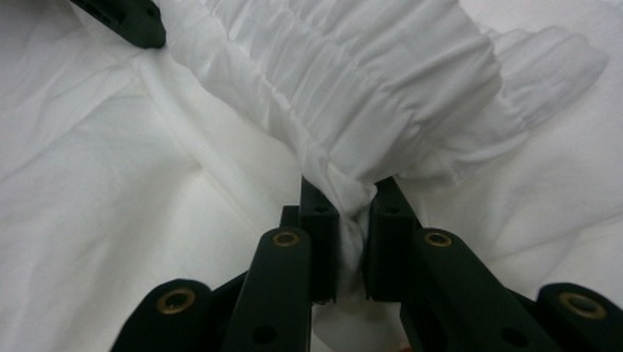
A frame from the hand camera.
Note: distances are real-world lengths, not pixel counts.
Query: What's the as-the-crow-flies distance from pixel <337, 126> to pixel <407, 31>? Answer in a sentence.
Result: I'd say 30 millimetres.
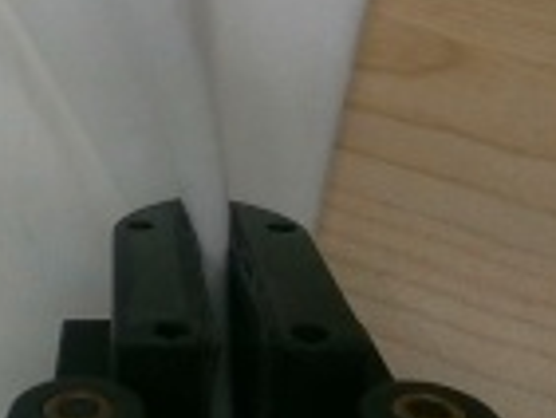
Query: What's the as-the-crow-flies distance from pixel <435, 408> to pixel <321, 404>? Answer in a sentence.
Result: I'd say 9 millimetres.
